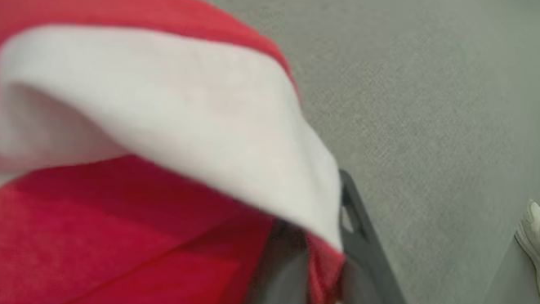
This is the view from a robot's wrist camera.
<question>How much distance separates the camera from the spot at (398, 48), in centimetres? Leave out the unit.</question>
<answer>36.4</answer>
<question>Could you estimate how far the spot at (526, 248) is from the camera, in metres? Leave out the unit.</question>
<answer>0.855</answer>
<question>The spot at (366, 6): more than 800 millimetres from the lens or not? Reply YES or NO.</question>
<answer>NO</answer>
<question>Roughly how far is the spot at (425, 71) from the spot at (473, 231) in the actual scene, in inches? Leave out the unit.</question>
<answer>6.1</answer>
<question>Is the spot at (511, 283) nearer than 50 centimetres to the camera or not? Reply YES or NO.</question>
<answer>NO</answer>
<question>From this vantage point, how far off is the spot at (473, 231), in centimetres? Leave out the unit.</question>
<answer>32.7</answer>
